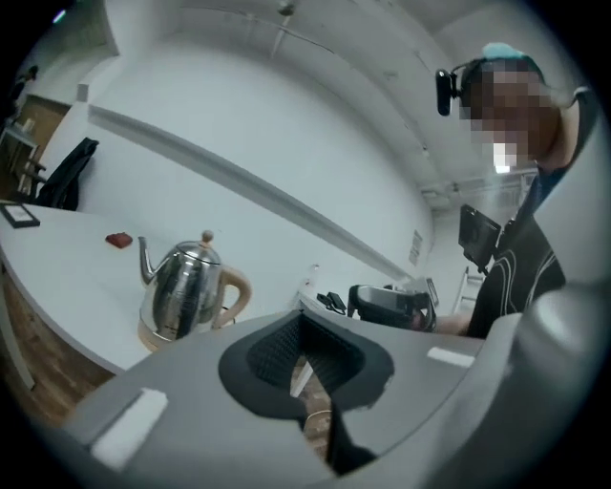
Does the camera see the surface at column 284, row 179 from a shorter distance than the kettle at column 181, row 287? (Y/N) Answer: N.
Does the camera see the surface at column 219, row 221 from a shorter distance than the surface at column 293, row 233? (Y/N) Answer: Y.
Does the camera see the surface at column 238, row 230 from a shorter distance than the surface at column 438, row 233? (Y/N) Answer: Y.
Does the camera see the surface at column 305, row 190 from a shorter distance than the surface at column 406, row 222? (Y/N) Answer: Y.
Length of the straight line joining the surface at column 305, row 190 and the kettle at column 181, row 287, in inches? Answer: 42.9 inches.
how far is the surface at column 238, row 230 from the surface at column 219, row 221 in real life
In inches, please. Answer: 6.5 inches.
